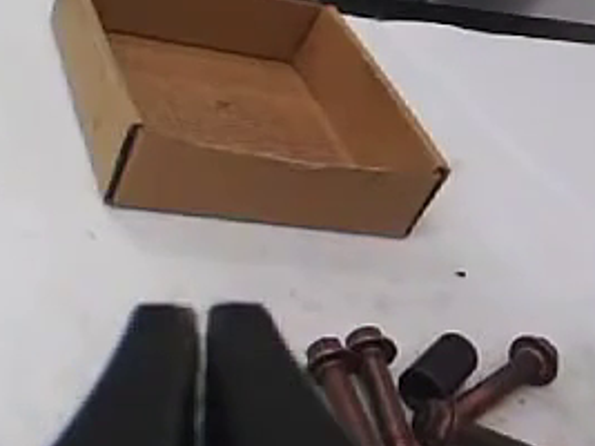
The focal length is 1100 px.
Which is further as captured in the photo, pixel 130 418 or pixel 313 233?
pixel 313 233

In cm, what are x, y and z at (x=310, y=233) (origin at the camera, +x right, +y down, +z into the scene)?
(0.6, 0.4, 47.2)

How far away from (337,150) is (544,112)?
0.197 metres

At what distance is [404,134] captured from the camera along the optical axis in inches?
20.41

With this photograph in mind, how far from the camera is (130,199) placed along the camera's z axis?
43.0cm

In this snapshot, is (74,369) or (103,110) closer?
(74,369)

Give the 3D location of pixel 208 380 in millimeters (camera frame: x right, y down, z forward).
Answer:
(-8, 14, 103)

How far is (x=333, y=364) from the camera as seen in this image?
0.393 meters

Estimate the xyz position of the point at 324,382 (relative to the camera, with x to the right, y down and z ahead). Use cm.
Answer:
(0.9, 5.4, 39.1)

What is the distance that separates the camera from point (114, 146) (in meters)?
0.425

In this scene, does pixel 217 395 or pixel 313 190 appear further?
pixel 313 190

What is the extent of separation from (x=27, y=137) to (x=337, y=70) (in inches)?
7.44

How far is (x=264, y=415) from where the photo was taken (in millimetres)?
93

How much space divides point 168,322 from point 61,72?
404 mm

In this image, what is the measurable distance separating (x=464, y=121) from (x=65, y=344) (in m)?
0.335

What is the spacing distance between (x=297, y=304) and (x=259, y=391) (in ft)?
1.087

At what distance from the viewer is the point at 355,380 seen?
39.7 centimetres

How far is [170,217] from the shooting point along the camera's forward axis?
439 millimetres

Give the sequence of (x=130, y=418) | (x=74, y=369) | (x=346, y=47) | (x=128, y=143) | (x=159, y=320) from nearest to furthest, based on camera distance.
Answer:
1. (x=130, y=418)
2. (x=159, y=320)
3. (x=74, y=369)
4. (x=128, y=143)
5. (x=346, y=47)

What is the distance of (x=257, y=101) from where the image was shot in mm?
549

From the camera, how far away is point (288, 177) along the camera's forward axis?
0.451 meters

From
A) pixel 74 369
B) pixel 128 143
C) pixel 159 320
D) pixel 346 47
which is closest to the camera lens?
pixel 159 320
